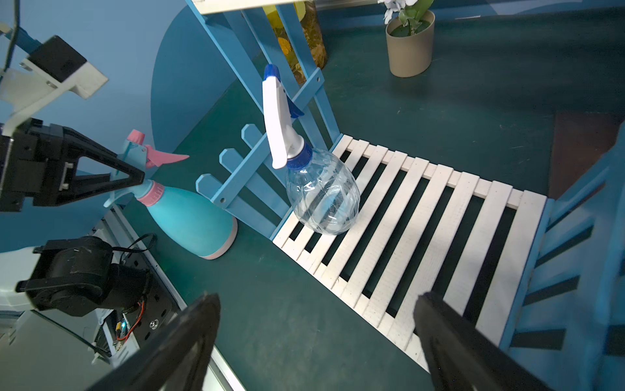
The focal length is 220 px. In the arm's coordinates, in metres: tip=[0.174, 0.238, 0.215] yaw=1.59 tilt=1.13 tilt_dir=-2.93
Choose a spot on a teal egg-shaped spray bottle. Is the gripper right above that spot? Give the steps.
Teal egg-shaped spray bottle: pixel (188, 220)
Going straight down, the gripper lands at: (375, 343)
Offset right in the image ≈ -0.242 m
Offset up in the image ≈ 0.142 m
Image right, in the arm's axes = (cos(yaw), sin(yaw)) = (cos(1.59), sin(1.59)) = (-0.019, 1.000)
Image up, in the arm's axes = (-sin(yaw), cos(yaw)) = (-1.000, -0.019)
Move = offset right × image right + offset up × image up = -0.242 × (-0.019, 1.000) + 0.142 × (-1.000, -0.019) = (-0.137, -0.245) m
New position = tip + move = (0.174, 0.238) + (-0.137, -0.245) = (0.037, -0.007) m
Distance to move = √((-0.137)² + (-0.245)²) = 0.281 m
Lined up (within 0.02 m)? 0.281 ≥ 0.02, so no
